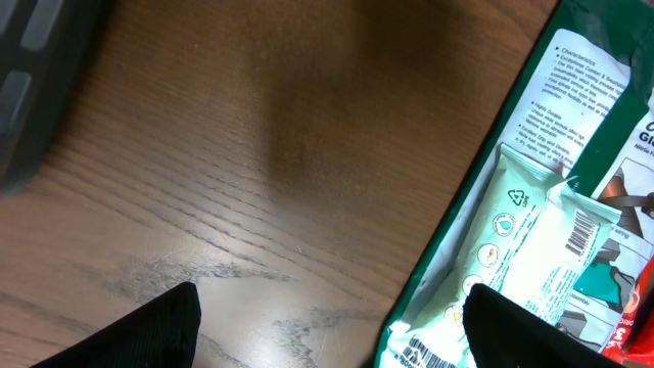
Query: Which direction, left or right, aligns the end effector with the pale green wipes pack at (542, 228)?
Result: Right
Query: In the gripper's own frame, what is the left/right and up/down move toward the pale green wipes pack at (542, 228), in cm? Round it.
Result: Right 12 centimeters, down 3 centimeters
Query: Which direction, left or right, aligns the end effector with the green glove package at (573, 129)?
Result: Right
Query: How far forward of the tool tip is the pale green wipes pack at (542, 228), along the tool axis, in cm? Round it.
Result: 8 centimeters
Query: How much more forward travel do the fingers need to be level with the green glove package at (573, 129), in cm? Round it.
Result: 12 centimeters
